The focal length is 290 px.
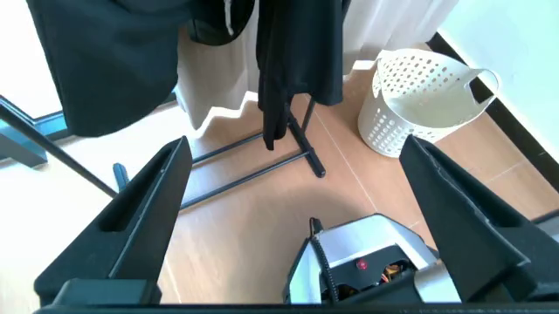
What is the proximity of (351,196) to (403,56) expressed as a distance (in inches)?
24.93

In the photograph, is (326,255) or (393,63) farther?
(393,63)

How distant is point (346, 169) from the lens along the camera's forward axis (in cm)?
125.1

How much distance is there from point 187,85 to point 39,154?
2.413 feet

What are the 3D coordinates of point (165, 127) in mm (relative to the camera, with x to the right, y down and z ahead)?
(-511, -134, 1295)

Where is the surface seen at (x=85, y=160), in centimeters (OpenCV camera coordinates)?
(-82.2, 1.3, 120.2)

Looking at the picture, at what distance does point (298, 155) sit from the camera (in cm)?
124.4

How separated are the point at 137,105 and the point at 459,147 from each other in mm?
1431

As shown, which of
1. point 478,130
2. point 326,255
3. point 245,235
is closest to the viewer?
point 326,255

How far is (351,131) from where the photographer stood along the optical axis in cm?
134.0

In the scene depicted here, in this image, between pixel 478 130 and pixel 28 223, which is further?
pixel 478 130

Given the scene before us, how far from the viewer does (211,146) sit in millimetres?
1252

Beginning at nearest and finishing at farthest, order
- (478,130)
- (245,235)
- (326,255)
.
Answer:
1. (326,255)
2. (245,235)
3. (478,130)

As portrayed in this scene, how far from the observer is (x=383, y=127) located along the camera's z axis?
3.629ft

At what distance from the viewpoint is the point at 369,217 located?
0.914m

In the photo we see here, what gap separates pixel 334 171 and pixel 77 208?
41.92 inches

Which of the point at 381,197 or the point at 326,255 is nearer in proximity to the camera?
the point at 326,255

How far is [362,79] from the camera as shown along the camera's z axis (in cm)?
148.4

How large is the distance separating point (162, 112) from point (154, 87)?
0.884 m

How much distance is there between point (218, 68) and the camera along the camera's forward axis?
1051 millimetres

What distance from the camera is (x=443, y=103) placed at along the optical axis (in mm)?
1254

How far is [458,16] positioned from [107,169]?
1849 mm

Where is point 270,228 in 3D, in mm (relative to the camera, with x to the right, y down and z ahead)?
(-25, 280, 1095)
